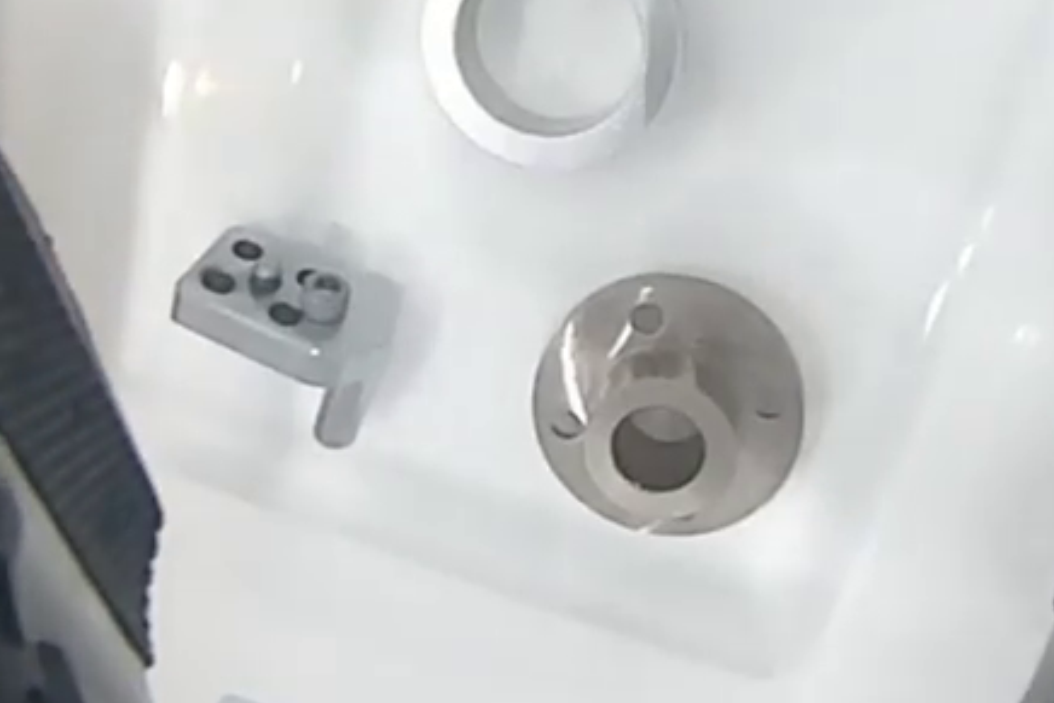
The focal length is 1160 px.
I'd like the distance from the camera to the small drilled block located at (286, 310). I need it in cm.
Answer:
23.6 centimeters.
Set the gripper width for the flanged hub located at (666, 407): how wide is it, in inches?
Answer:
2.2 inches.
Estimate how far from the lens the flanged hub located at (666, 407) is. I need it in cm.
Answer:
22.7 centimeters.
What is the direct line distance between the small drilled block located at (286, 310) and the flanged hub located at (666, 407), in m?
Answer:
0.079 meters.
